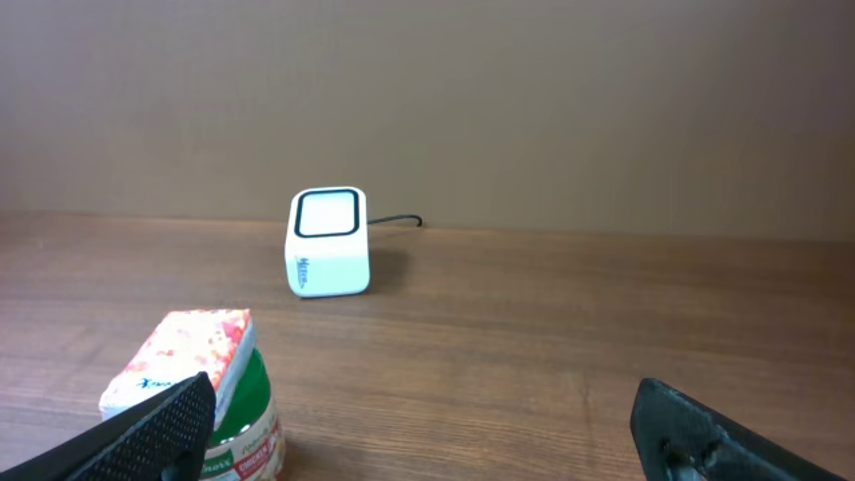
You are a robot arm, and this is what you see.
- Placing a thin print of this photo face down on a lightbox and looking down through the paper, which side would the green lid at (250, 400) appear on: left or right?
= right
- If you push the green-lidded jar at (245, 454) toward the centre of the photo, on which side of it are you, right or left?
= left
- For 'the gripper does not have the green lid at (250, 400) on its ___ side' to be inaccurate in the camera view, which word goes in the blank, right or left?
= left
